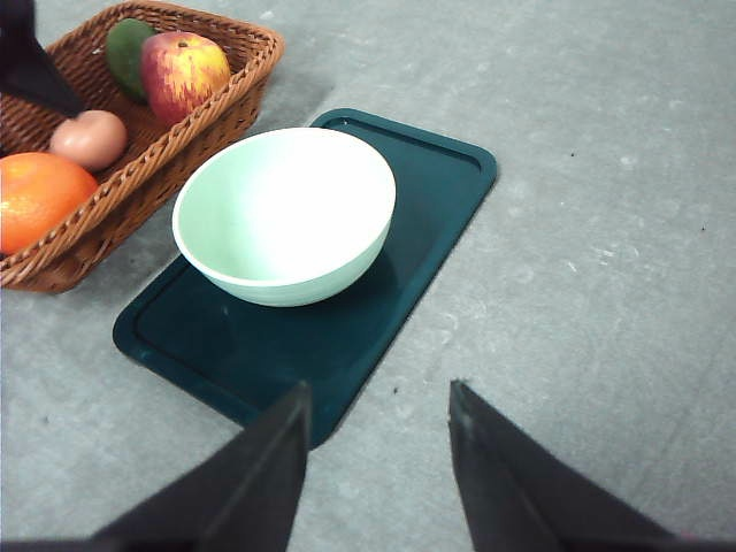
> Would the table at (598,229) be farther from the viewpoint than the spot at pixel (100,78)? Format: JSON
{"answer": false}
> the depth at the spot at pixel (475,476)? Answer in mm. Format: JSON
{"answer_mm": 99}
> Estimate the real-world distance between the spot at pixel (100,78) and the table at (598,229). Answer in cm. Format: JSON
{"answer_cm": 43.8}
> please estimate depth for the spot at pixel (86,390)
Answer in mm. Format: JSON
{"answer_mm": 316}
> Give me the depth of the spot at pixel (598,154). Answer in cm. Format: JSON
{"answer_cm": 40.6}
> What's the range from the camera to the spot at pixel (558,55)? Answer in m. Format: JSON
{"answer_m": 0.489}
